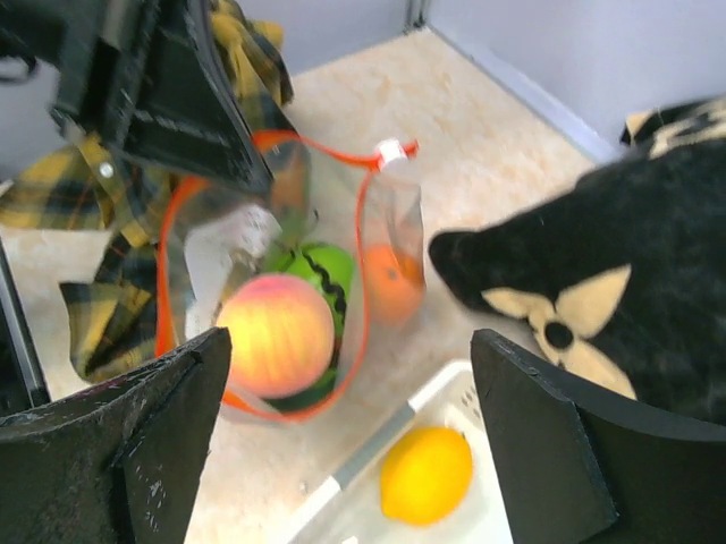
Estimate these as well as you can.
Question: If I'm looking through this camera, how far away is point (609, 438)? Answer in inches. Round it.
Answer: Approx. 3 inches

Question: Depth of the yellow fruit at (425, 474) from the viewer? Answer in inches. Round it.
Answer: Approx. 13 inches

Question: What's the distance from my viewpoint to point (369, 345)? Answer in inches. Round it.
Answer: Approx. 18 inches

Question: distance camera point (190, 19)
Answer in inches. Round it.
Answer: Approx. 8 inches

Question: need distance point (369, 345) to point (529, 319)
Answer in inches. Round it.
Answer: Approx. 6 inches

